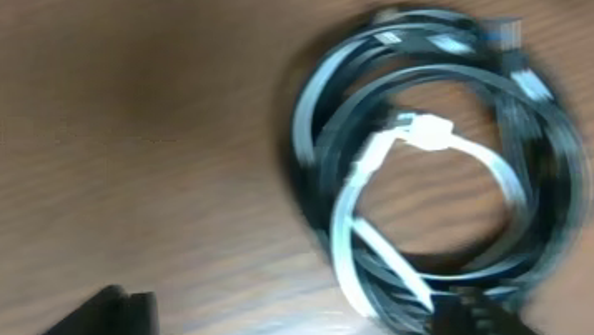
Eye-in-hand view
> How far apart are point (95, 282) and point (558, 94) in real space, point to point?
22.8 cm
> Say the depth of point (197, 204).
I'd say 23.7 cm.
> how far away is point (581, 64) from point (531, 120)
Roughly 4.9 cm.
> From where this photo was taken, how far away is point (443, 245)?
25.0 cm or so.
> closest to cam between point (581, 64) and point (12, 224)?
Point (12, 224) is closer to the camera.
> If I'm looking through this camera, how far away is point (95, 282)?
The depth is 22.8 cm.
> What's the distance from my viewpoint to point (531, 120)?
Close to 24.9 cm.
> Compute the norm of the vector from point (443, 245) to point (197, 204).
11.2 cm
